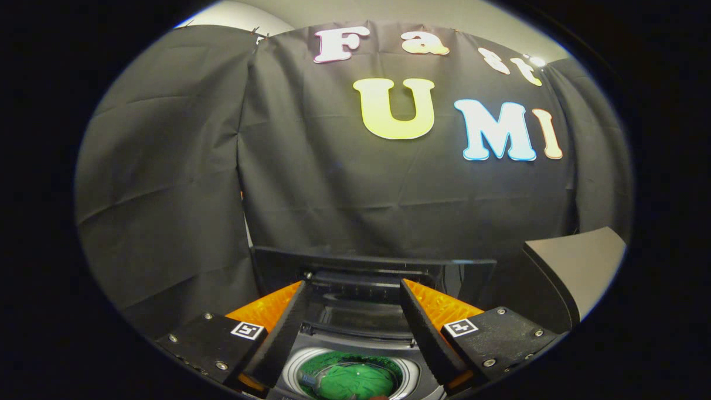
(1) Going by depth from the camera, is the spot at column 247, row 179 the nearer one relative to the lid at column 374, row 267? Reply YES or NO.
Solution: NO.
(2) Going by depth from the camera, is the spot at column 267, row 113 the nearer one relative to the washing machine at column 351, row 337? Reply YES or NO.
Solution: NO.
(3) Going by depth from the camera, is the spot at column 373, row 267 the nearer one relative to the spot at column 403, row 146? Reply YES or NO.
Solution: YES.
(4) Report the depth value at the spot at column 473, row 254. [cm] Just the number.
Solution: 65.4
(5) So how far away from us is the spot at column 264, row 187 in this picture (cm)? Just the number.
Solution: 62.6
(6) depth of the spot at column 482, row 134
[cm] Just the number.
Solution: 58.7
